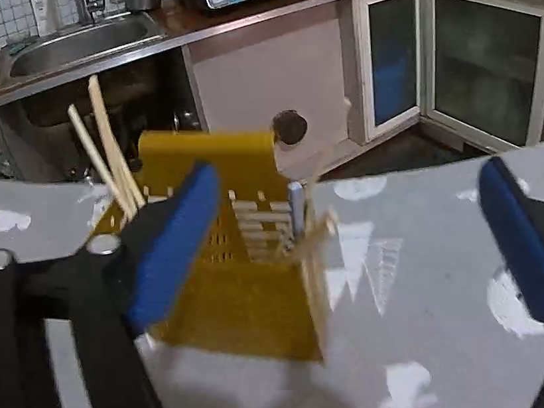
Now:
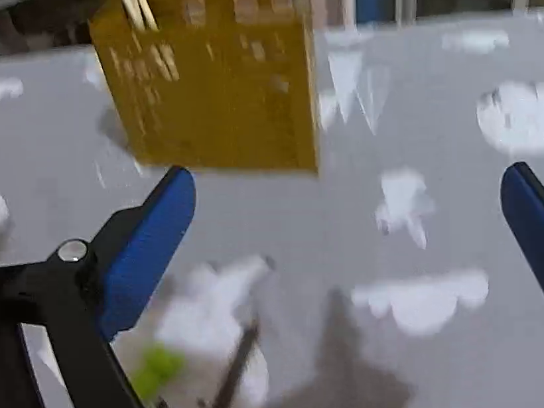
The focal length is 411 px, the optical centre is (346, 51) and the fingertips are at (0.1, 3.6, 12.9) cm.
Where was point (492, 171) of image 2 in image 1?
[497, 360]
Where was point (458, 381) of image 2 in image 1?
out of view
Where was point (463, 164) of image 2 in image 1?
[468, 352]
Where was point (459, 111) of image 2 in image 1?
[468, 288]
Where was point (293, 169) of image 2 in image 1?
[298, 360]
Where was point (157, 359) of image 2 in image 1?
out of view
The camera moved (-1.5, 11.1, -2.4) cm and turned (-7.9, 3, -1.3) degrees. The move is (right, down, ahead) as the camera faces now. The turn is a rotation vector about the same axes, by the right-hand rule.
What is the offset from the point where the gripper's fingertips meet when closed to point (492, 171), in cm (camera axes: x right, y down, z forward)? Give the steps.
In image 1: (497, 360)
Lens distortion: too large to triangulate
Depth by eye ≈ 29.3 cm
Right of the camera ≈ 11.3 cm
Down from the camera ≈ 9.3 cm
From the fingertips = (right, down, depth) - fingertips = (11.3, 9.3, 29.3) - (0.1, 3.6, 12.9) = (11.2, 5.7, 16.4) cm
Between the fingers? no
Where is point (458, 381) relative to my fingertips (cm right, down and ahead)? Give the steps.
In image 1: out of view, so can't triangulate
Depth by eye ≈ 15.8 cm
Right of the camera ≈ 6.0 cm
Down from the camera ≈ 17.5 cm
From the fingertips = (right, down, depth) - fingertips = (6.0, 17.5, 15.8) - (0.1, 3.6, 12.9) = (5.9, 13.9, 2.9) cm
Between the fingers? no
